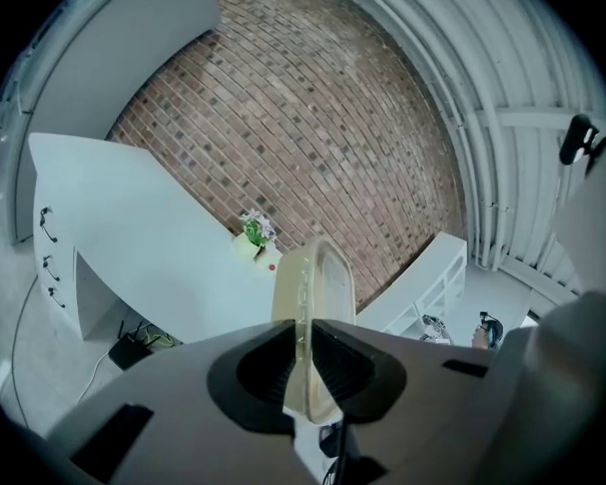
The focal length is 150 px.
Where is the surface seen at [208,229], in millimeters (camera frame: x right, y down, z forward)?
(-392, -53, 573)

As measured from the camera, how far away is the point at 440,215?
1.015 m

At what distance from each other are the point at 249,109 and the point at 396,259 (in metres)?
1.314

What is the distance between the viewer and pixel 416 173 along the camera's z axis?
83.8 centimetres

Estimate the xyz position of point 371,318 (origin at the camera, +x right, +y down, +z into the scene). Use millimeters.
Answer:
(490, 547, 963)

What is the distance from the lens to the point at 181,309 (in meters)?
0.285

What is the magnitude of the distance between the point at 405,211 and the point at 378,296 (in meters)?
0.701

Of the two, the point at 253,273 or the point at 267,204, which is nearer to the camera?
the point at 253,273

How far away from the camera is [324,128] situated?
2.138ft

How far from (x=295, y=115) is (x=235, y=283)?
2.590ft

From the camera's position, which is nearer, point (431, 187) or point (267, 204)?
point (267, 204)

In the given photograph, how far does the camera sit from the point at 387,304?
0.954 meters

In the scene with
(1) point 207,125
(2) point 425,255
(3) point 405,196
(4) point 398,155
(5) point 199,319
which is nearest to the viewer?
(5) point 199,319

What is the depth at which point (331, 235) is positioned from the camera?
2.818 feet

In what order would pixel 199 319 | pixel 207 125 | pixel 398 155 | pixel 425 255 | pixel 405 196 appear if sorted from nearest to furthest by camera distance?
pixel 199 319 → pixel 207 125 → pixel 398 155 → pixel 405 196 → pixel 425 255

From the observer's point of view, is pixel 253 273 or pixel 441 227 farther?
pixel 441 227

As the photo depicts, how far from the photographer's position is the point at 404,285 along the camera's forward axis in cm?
95.8

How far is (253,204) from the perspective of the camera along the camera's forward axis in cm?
71.5

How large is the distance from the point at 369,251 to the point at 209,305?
925 mm

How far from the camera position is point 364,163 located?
29.65 inches

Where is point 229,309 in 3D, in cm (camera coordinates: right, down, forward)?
(-21.9, 19.8, 40.5)

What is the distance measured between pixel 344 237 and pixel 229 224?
638 millimetres

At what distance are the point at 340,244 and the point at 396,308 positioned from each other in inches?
23.90
